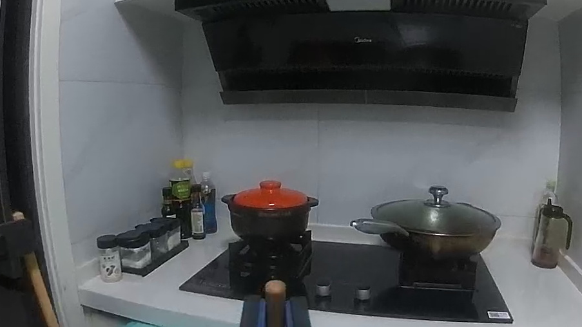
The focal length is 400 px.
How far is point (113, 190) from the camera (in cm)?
101.5
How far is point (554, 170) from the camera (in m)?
1.002
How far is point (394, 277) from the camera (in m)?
0.936
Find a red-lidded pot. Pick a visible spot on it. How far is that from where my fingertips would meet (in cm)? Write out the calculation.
Where the fingertips would meet: pixel (276, 310), depth ≈ 12.9 cm
Red-lidded pot: pixel (270, 210), depth ≈ 94.6 cm
Ahead = object depth - fingertip depth = 94.6 - 12.9 = 81.7 cm
Right of the fingertips ≈ -0.7 cm
Down from the fingertips ≈ -1.4 cm
Total distance = √(ahead² + right² + down²) = √(81.7² + (-0.7)² + (-1.4)²) = 81.7 cm
